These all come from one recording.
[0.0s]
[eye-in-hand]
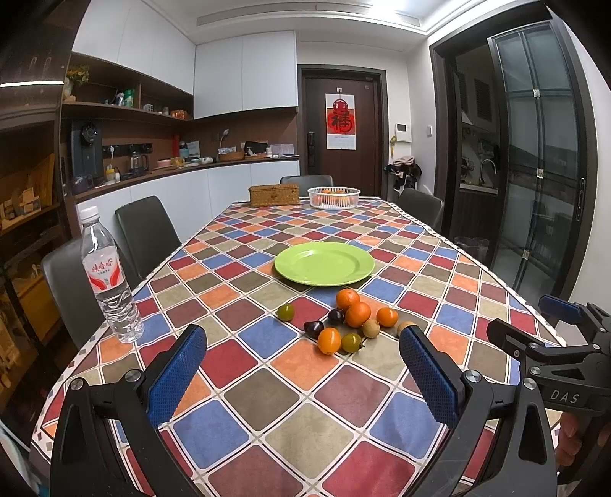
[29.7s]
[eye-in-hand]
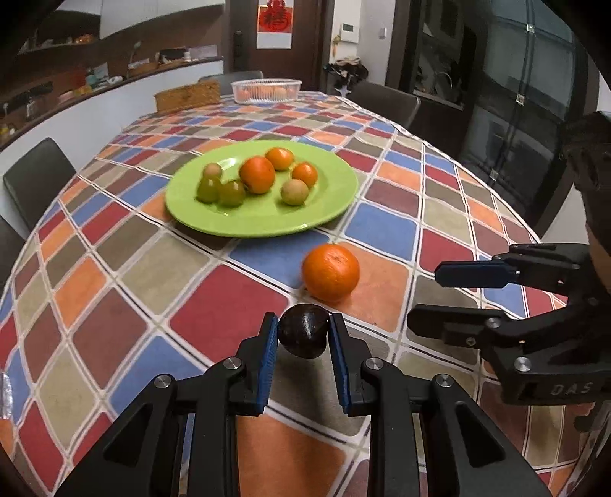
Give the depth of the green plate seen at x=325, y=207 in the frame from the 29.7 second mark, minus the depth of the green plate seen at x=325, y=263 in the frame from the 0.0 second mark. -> -32.3 cm.
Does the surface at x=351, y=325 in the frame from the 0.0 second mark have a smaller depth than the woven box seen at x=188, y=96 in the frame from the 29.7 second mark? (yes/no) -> Yes.
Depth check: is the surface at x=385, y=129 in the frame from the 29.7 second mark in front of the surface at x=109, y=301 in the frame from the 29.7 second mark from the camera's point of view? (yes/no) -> No.
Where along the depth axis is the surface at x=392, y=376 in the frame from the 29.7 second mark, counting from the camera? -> Around 7.0 cm.
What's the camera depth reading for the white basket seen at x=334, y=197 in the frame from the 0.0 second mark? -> Around 105.4 cm.
